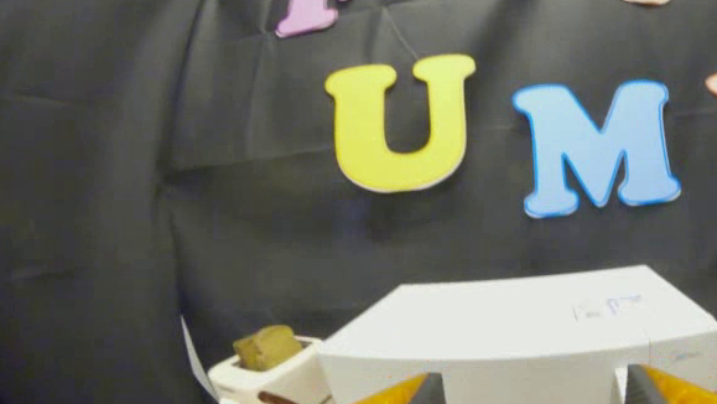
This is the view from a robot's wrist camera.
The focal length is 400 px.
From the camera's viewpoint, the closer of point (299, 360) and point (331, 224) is point (299, 360).
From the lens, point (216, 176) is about 97.3 cm away.
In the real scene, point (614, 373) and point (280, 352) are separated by 52.4 cm, point to point.
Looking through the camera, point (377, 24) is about 94.0 cm away.
